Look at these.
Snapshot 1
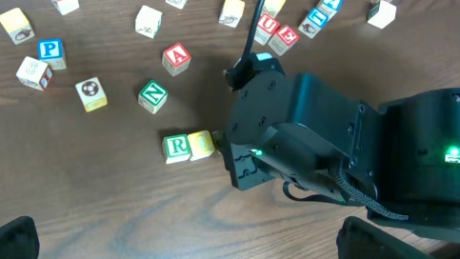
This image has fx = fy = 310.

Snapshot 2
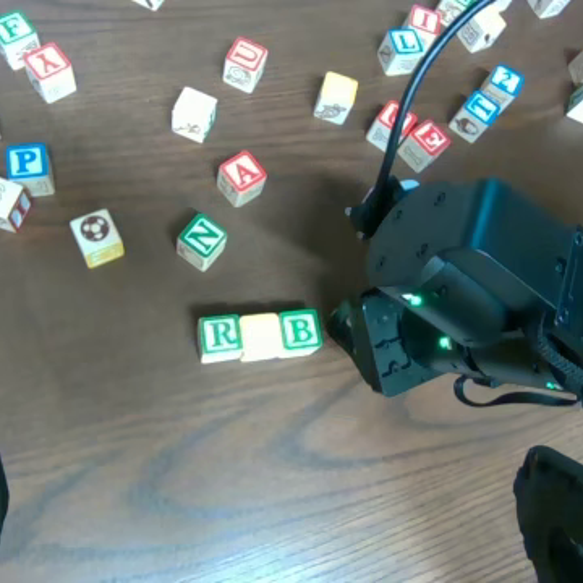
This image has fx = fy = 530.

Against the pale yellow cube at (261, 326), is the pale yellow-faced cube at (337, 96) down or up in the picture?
up
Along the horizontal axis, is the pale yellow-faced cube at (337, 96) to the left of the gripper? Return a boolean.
False
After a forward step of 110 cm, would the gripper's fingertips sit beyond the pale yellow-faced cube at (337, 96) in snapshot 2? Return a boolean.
True
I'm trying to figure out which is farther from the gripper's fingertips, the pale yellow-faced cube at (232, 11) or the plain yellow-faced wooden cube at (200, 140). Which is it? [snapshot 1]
pale yellow-faced cube
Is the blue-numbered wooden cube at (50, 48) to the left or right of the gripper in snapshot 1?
left
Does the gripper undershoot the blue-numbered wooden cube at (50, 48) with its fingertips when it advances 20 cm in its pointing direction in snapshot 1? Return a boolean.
True
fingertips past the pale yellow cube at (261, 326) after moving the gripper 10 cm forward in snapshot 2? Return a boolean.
False
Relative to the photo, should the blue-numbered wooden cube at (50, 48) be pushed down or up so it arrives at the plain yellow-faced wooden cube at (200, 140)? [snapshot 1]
down
